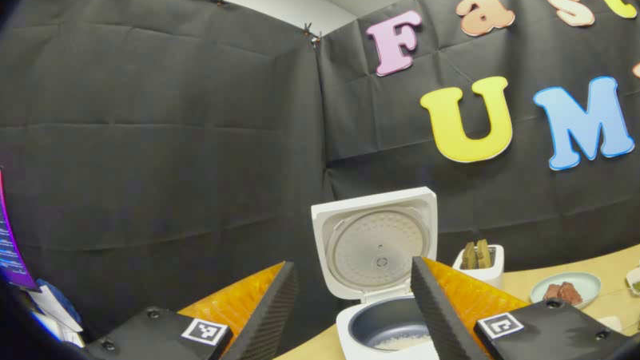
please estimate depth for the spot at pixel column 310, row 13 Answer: ~2131 mm.
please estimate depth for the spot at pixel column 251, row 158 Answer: ~977 mm.
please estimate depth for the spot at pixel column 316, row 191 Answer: ~1219 mm.
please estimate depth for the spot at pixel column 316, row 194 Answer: ~1210 mm.
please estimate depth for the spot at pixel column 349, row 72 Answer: ~1180 mm.
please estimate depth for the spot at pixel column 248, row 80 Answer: ~997 mm.
